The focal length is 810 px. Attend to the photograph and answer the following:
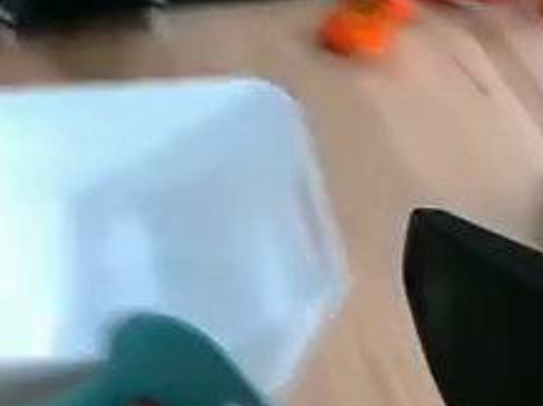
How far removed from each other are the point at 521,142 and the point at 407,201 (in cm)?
9.1

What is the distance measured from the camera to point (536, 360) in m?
0.085

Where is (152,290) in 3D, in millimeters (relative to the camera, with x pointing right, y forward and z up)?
(-62, 416, -45)

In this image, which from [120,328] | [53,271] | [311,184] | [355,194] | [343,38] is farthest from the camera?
[343,38]

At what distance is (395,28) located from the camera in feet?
1.907

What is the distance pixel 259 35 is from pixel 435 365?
0.479m

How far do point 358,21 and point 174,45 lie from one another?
4.94 inches

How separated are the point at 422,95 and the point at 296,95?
81mm

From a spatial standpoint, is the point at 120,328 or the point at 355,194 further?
the point at 355,194

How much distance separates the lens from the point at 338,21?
557mm

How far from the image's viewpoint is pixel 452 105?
534 mm

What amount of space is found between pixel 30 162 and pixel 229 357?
0.176m

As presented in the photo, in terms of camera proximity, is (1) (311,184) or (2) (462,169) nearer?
(1) (311,184)

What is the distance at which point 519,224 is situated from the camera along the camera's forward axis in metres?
0.477

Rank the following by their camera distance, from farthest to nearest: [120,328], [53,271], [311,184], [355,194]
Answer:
[355,194]
[53,271]
[311,184]
[120,328]

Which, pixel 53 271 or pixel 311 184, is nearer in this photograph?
pixel 311 184

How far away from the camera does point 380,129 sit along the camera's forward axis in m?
0.514

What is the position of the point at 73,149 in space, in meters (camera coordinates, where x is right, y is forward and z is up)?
(-0.105, 0.418, 0.028)

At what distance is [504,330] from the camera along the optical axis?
3.56 inches

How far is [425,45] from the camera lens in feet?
1.876

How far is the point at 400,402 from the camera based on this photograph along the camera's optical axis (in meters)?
0.398

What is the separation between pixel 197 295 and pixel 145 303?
0.027m

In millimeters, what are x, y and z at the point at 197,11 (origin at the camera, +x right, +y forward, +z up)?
(-54, 575, 139)
